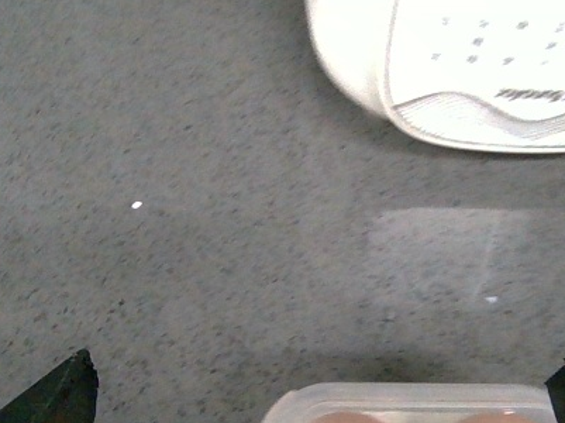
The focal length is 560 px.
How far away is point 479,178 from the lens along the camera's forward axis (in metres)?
0.297

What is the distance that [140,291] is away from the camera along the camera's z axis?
9.76 inches

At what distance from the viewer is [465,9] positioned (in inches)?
8.91

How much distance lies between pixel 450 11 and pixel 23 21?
291 mm

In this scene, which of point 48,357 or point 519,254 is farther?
point 519,254

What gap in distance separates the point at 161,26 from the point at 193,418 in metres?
0.269

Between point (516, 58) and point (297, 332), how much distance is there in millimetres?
147

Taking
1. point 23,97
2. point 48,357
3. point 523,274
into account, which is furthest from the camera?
point 23,97

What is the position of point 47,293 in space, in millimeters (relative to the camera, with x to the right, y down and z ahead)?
(-105, 37, 246)

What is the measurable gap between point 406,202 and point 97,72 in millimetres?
203

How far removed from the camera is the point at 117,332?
9.23 inches

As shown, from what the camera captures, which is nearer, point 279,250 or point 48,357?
point 48,357

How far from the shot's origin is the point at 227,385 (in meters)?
0.220

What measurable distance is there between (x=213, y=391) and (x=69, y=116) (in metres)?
0.188

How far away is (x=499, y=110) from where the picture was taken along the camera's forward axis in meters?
0.262

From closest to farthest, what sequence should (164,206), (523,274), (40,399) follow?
1. (40,399)
2. (523,274)
3. (164,206)

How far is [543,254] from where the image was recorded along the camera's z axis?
0.266 m

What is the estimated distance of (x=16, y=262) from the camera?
25.7 centimetres

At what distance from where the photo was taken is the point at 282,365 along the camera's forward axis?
0.740 feet

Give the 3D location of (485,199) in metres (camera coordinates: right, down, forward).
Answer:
(0.103, -0.006, 0.287)

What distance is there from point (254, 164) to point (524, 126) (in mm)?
133

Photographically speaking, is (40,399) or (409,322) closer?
(40,399)

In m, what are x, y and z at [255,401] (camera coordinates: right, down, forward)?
(-0.011, 0.074, 0.216)
